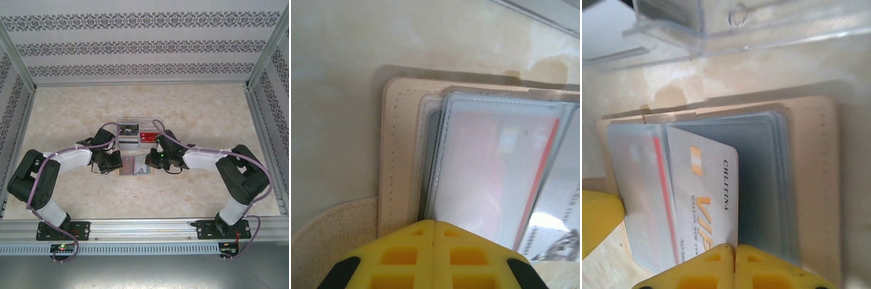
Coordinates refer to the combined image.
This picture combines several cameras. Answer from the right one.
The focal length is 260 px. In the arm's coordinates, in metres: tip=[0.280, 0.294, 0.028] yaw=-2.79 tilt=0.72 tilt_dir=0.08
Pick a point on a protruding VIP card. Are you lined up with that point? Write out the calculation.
Protruding VIP card: at (704, 197)
Spot straight below the gripper: (758, 241)
Offset right in the image ≈ -0.023 m
Offset up in the image ≈ 0.015 m
Image right, in the arm's axes = (cos(yaw), sin(yaw)) = (cos(-2.79), sin(-2.79)) = (-0.939, -0.344)
Image up, in the arm's axes = (-sin(yaw), cos(yaw)) = (0.344, -0.939)
Move = offset right · image right + offset up · image up = -0.023 · (-0.939, -0.344) + 0.015 · (0.344, -0.939) = (0.027, -0.006) m
Target = tip + move = (0.280, 0.294) + (0.027, -0.006) = (0.307, 0.288) m
Distance to move = √(0.027² + (-0.006)²) = 0.028 m
Lined up (within 0.02 m)? 0.028 ≥ 0.02, so no
